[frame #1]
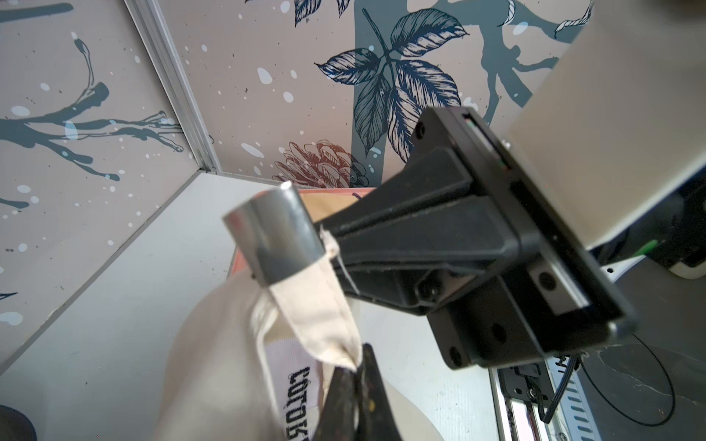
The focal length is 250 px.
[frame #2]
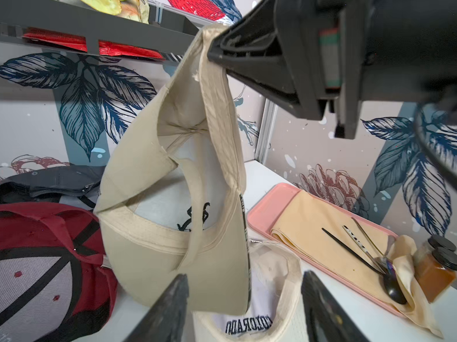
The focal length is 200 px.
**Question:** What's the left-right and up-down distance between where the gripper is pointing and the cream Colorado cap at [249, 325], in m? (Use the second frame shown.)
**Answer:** right by 0.010 metres, then down by 0.256 metres

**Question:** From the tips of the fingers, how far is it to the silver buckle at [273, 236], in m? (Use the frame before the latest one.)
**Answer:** 0.056 metres

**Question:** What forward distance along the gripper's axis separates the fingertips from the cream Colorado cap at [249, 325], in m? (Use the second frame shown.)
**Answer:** 0.107 metres

